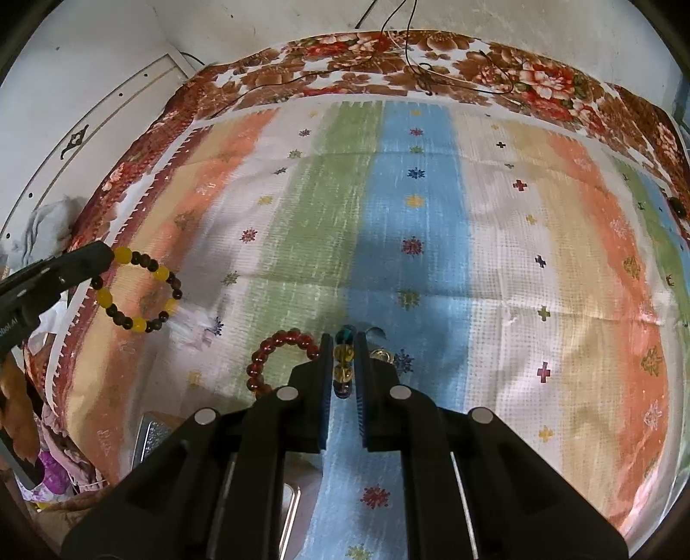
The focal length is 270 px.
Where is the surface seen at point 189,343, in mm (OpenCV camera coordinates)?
(-169, 70, 245)

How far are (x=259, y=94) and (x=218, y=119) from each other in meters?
0.12

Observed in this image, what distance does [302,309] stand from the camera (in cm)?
24.9

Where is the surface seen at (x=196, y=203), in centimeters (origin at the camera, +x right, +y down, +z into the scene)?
(-23.2, -11.8, 35.7)

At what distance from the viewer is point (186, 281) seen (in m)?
0.29

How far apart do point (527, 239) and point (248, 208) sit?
34.7 cm

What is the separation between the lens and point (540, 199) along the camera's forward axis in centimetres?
26.6

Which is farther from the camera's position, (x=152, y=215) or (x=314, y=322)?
(x=152, y=215)

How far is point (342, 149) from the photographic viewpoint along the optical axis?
36.3 cm

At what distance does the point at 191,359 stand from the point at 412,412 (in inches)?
9.84

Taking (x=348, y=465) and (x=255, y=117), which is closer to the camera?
(x=348, y=465)

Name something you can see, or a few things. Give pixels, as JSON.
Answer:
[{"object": "red bead bracelet", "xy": [276, 357]}, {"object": "multicoloured bead bracelet", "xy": [343, 357]}]

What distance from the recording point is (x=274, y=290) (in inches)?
10.35

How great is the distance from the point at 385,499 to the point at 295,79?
0.84m

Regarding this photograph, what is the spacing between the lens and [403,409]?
0.07m

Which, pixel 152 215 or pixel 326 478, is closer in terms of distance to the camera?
pixel 326 478

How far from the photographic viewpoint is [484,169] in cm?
30.7

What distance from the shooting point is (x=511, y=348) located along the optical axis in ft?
0.65
